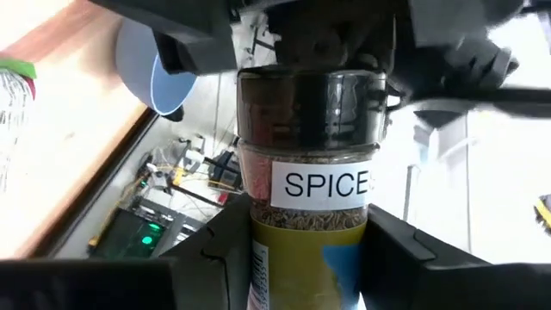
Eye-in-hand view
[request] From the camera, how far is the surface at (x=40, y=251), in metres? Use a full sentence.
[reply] The camera sees the surface at (x=40, y=251) at a depth of 0.35 metres.
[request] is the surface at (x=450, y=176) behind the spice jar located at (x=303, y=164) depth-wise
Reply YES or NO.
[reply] YES
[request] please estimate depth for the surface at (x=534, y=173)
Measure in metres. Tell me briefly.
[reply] The camera depth at the surface at (x=534, y=173) is 2.86 metres.
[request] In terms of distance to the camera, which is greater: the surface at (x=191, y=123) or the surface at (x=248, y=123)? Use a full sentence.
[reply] Of the two, the surface at (x=191, y=123) and the surface at (x=248, y=123), the farther is the surface at (x=191, y=123).
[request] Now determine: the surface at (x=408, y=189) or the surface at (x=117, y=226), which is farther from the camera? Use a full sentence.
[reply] Of the surface at (x=408, y=189) and the surface at (x=117, y=226), the camera is farther from the surface at (x=408, y=189).
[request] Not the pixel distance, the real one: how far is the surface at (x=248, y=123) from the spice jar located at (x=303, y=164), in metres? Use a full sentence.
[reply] From the surface at (x=248, y=123) to the spice jar located at (x=303, y=164) it is 0.02 metres.
